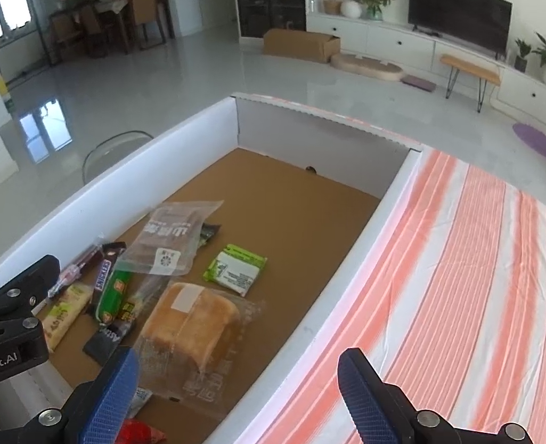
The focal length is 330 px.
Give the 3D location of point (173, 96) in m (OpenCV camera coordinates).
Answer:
(-0.683, -0.924, 2.172)

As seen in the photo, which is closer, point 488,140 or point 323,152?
point 323,152

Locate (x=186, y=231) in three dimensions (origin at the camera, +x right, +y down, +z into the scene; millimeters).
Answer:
(-99, 10, 368)

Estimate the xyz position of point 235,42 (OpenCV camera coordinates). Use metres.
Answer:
(-0.360, -2.021, 3.270)

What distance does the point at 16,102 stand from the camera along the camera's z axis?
2715 mm

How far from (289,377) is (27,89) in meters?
4.485

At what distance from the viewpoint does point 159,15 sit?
341.9 cm

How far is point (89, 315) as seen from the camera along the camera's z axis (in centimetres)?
31.3

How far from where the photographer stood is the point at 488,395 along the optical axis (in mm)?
247

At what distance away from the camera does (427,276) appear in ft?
1.170

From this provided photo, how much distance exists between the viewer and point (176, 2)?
136.60 inches

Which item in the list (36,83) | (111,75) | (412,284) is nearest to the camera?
(412,284)

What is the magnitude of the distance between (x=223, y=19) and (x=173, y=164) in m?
4.683

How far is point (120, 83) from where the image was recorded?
2515 mm

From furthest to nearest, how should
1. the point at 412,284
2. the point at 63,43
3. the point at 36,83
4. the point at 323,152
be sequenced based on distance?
the point at 63,43 → the point at 36,83 → the point at 323,152 → the point at 412,284

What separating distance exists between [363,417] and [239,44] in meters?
3.715

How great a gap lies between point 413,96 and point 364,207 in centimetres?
213.6

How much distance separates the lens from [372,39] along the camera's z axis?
96.39 inches

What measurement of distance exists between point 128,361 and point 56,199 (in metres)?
1.576

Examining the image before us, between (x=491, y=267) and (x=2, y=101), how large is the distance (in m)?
3.515

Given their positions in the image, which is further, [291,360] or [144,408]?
[144,408]

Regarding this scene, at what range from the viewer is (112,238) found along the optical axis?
39.4 centimetres

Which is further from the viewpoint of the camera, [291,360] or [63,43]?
[63,43]
